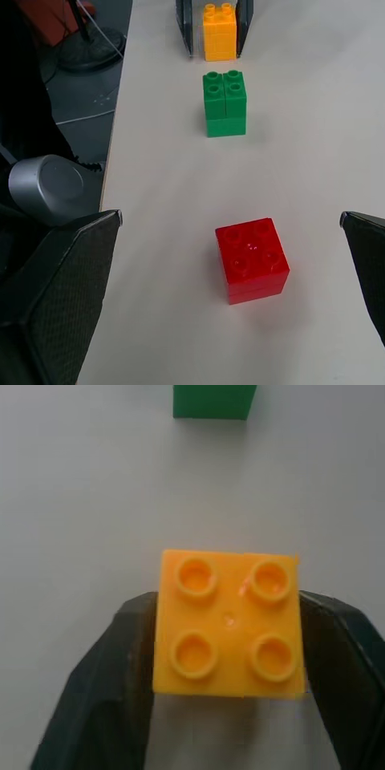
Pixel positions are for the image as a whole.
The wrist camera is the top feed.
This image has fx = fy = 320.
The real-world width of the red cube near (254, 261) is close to 2.9 cm.
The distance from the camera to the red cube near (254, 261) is 14.8 cm.
